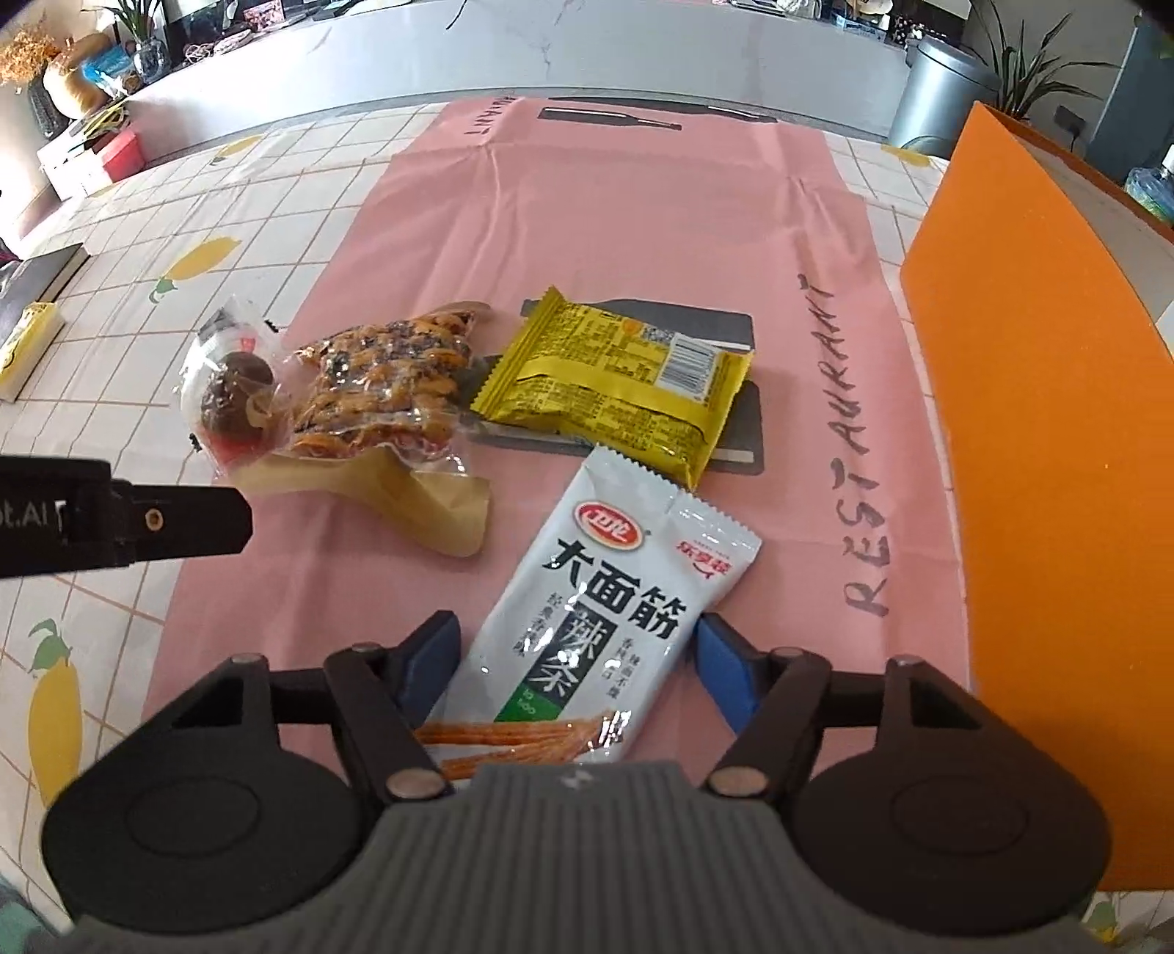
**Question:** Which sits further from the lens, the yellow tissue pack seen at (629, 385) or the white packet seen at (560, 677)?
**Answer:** The yellow tissue pack

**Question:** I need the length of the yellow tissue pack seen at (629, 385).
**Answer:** 8.4 cm

